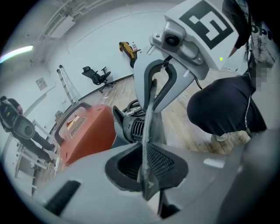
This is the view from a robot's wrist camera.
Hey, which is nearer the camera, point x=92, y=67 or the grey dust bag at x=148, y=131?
The grey dust bag at x=148, y=131, it seems.
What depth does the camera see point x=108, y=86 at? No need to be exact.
Approximately 232 centimeters.
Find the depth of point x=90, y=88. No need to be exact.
The depth is 247 centimeters.
